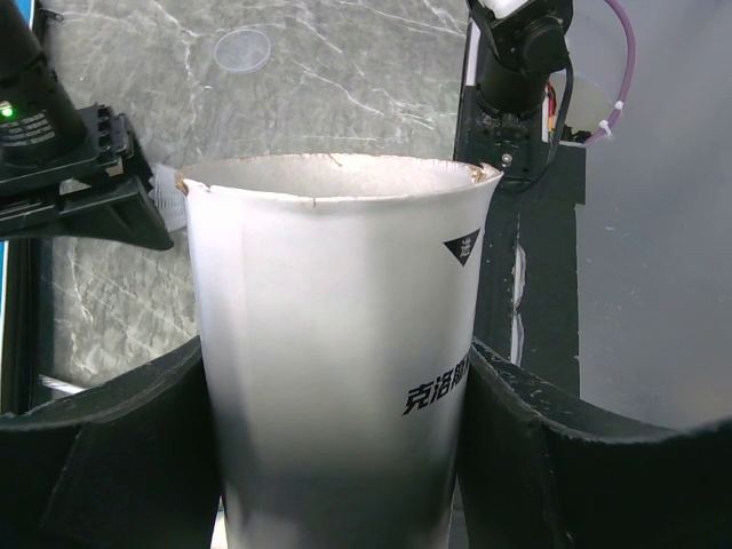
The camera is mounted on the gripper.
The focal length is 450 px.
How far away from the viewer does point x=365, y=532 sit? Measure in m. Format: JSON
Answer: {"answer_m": 0.092}
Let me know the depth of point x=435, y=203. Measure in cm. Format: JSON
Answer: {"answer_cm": 7.2}
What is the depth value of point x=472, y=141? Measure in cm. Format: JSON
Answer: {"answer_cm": 44.1}
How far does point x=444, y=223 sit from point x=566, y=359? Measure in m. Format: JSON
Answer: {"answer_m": 0.334}
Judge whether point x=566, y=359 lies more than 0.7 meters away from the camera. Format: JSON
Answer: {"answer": false}
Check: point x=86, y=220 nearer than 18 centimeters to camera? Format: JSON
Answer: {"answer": false}
